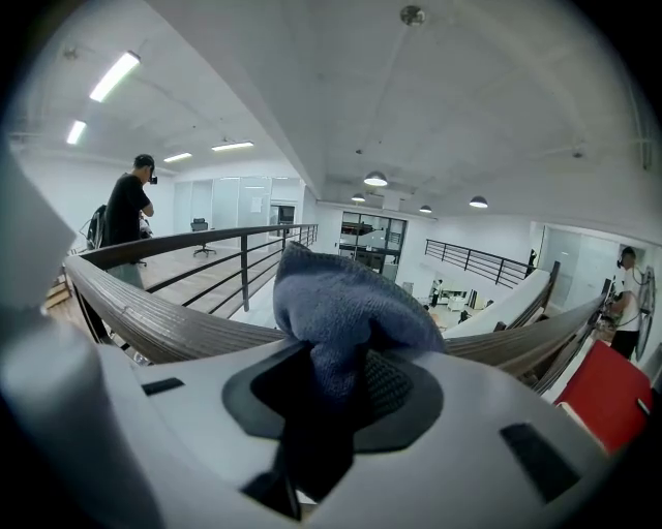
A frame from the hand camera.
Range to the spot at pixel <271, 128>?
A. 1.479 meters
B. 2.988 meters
A.

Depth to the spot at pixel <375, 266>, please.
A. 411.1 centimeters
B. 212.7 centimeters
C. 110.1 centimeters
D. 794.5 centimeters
D.

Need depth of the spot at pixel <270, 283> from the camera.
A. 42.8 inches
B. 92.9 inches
B.

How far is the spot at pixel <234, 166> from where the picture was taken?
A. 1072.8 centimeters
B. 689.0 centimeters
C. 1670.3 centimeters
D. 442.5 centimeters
D.

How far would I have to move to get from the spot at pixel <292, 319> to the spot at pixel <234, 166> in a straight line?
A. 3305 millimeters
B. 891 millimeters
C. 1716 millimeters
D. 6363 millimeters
D.

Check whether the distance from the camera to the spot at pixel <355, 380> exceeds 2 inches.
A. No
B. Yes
B.

